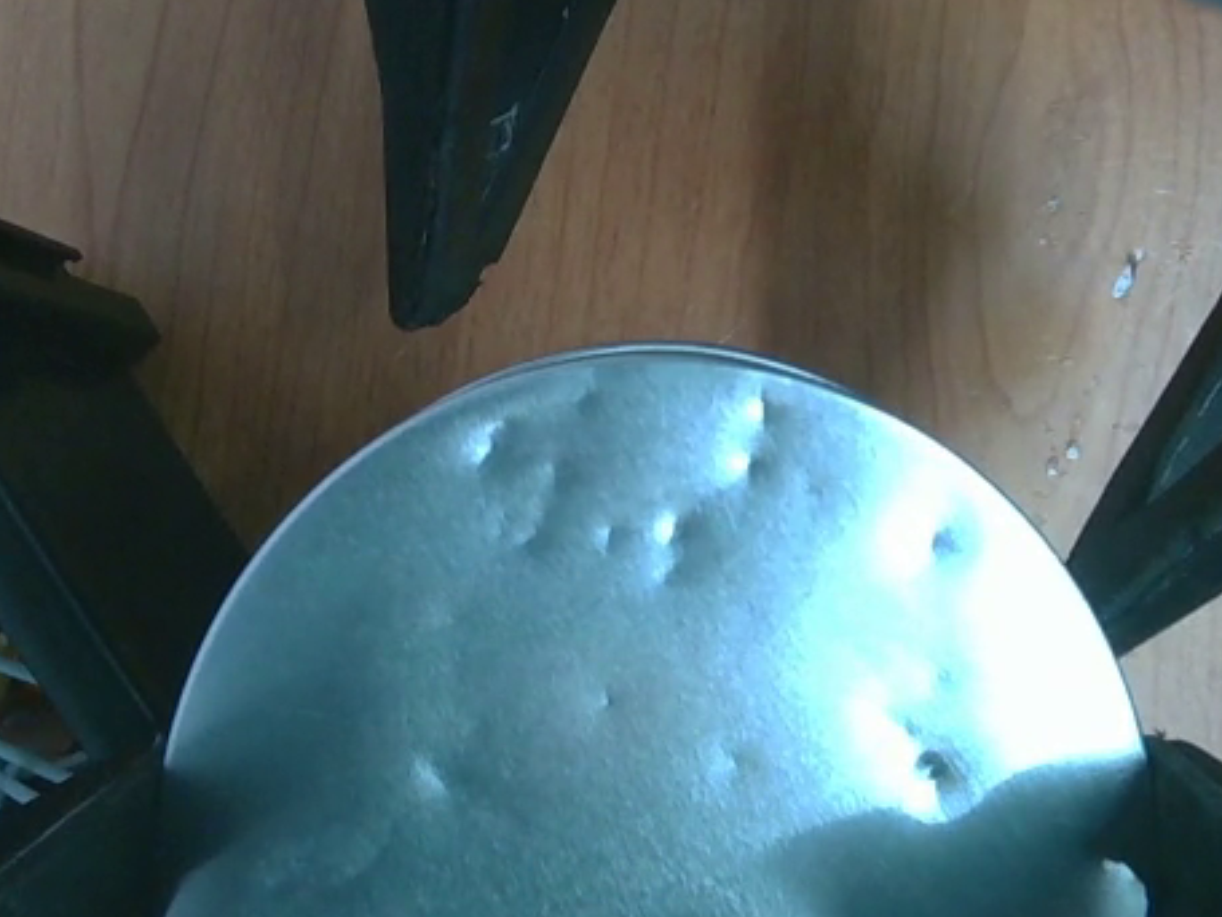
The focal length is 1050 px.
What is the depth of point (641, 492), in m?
0.09
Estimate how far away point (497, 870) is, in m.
0.08
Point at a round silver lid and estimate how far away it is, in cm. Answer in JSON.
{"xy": [652, 719], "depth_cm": 8.4}
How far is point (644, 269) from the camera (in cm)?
20.0
